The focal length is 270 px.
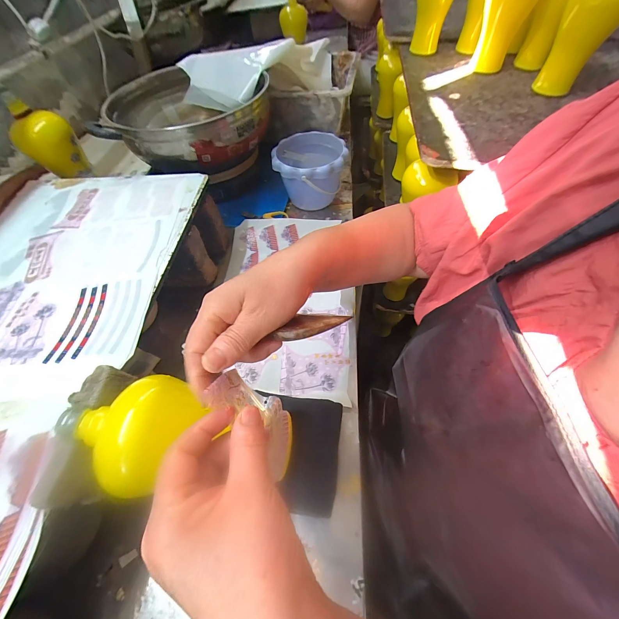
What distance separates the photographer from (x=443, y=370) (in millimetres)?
237

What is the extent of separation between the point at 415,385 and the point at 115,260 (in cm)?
43.7

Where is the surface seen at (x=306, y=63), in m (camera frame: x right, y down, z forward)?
(-0.009, -0.701, 0.769)

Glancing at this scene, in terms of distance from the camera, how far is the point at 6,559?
0.224m

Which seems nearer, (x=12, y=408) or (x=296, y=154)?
(x=12, y=408)

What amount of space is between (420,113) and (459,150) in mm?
153

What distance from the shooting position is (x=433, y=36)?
0.711m

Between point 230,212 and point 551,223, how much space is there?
590 mm

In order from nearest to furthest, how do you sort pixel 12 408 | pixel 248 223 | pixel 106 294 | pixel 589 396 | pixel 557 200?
pixel 589 396 → pixel 557 200 → pixel 12 408 → pixel 106 294 → pixel 248 223

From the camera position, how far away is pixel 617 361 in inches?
5.99

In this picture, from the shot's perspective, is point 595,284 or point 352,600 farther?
point 352,600

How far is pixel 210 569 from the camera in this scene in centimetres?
13.0

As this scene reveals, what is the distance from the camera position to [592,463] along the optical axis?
142 mm

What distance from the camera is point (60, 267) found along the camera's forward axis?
15.78 inches

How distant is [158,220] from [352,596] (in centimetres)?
55.5

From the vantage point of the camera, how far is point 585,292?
0.559 ft

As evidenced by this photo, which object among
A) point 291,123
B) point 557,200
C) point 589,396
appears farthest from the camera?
point 291,123

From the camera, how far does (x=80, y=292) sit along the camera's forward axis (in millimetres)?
372

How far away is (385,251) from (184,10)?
114.0 centimetres

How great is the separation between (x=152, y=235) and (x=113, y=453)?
1.028 ft

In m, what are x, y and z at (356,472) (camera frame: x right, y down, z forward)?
(0.061, 0.209, 0.347)

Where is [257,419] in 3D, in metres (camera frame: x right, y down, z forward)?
(-0.037, 0.077, 0.190)

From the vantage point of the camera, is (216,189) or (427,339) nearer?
(427,339)
